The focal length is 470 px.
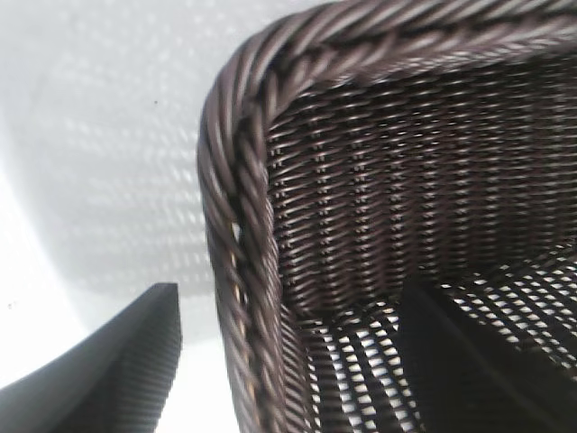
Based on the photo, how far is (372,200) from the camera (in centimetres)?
23.1

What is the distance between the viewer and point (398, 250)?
0.811ft

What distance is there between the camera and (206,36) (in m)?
0.198

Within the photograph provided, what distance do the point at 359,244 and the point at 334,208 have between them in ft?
0.087

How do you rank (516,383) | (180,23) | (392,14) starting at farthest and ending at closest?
1. (180,23)
2. (392,14)
3. (516,383)

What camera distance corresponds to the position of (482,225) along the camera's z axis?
0.259 meters

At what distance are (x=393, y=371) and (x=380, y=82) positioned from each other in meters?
0.147

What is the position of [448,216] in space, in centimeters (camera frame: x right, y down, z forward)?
(8.2, 0.6, 24.9)

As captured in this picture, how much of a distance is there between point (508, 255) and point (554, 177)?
5.1 centimetres

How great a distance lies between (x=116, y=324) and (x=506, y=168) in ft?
0.731

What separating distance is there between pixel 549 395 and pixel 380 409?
17.4 cm

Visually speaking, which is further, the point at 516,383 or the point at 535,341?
the point at 535,341

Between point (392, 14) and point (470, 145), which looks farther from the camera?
point (470, 145)

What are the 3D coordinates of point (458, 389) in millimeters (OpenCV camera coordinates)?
(33, 37, 94)

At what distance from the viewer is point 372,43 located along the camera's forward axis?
111 millimetres

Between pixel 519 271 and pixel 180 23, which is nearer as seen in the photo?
pixel 180 23

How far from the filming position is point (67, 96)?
0.620ft

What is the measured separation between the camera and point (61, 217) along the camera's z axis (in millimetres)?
204

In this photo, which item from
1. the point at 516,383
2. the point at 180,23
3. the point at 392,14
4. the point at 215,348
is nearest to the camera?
the point at 516,383

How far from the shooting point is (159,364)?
96 millimetres

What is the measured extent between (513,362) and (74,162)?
180mm

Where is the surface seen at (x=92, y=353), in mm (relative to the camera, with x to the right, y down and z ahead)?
(-33, 24, 77)

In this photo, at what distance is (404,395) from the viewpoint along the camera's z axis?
0.776 feet
